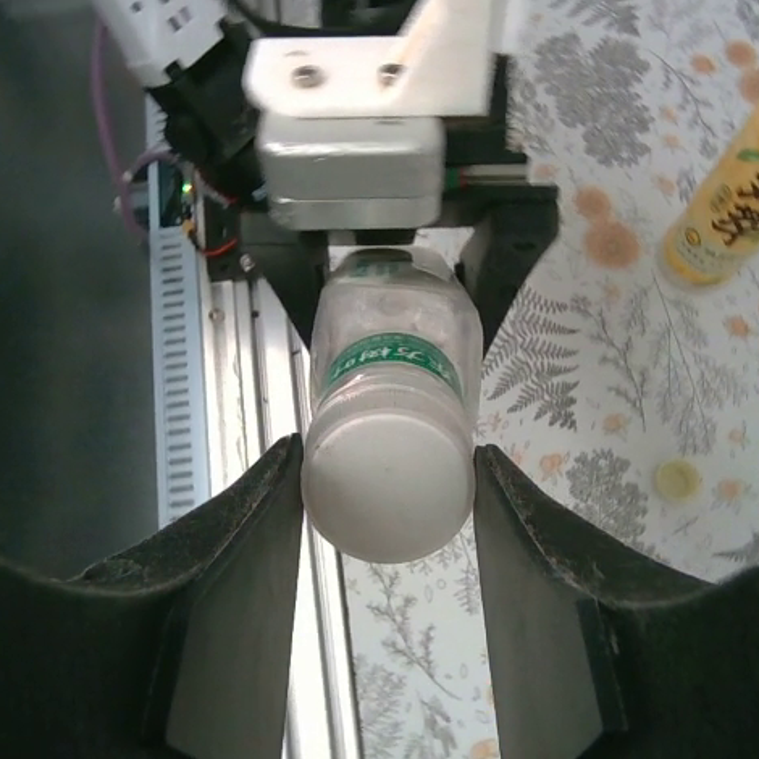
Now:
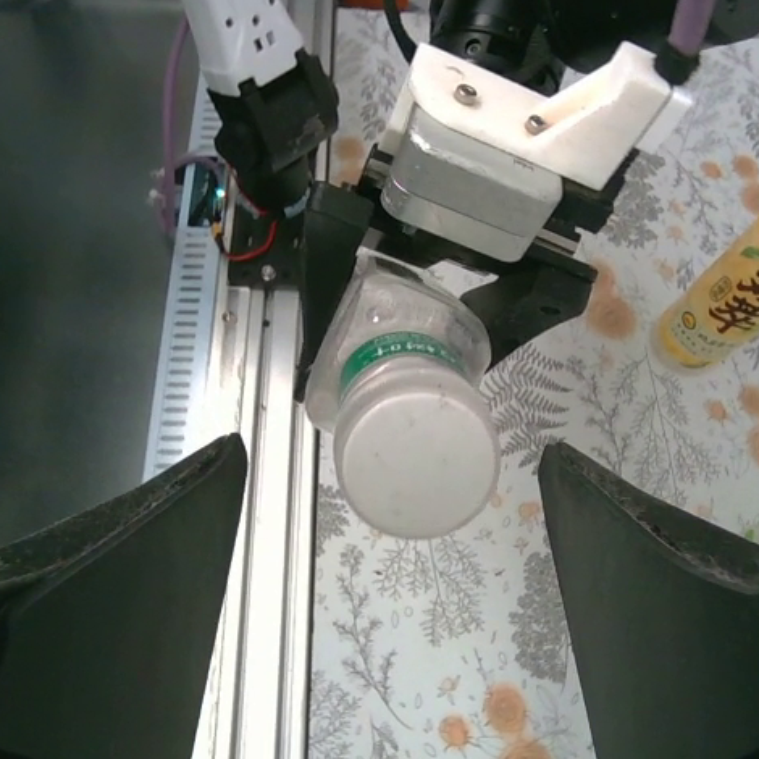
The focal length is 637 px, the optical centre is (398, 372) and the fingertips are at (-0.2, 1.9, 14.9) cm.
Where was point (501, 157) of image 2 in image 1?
[361, 125]
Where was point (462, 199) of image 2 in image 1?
[341, 185]
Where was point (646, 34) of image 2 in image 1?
out of view
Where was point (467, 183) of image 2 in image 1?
[337, 167]
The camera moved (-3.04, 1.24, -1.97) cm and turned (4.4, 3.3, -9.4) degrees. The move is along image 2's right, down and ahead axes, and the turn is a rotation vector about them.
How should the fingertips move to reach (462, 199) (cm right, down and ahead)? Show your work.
Match in image 1: (341, 185)
Lens distortion: small
Corrected for the turn = (341, 185) rotated by (-4.4, -3.3, 9.4) degrees = (332, 226)
Shift in x = 332 - 462 = -130 px
Pixels from centre = 332 - 398 = -66 px
Depth = (focal length × move right - pixels from centre × move ahead) / shift = (637 × (-3.04) - (-66) × (-1.97)) / (-130) = (-1936.48 - 130.02) / (-130) = -2066.5 / (-130) = 15.9 cm
Right of the camera = (x - centre x) × depth / focal length = (462 - 398) × 15.9 / 637 = 1.6 cm
Down from the camera = (y - centre y) × depth / focal length = (199 - 372) × 15.9 / 637 = -4.3 cm
Offset = (right, down, depth) - fingertips = (1.6, -4.3, 15.9) - (-0.2, 1.9, 14.9) = (1.8, -6.2, 1.0) cm
Between the fingers? no
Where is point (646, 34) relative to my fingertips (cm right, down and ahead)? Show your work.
Match in image 1: out of view, so can't triangulate
Depth by eye ≈ 20.3 cm
Right of the camera ≈ 8.0 cm
Down from the camera ≈ -10.9 cm
Offset = (right, down, depth) - fingertips = (8.0, -10.9, 20.3) - (-0.2, 1.9, 14.9) = (8.2, -12.8, 5.4) cm
Between the fingers? no
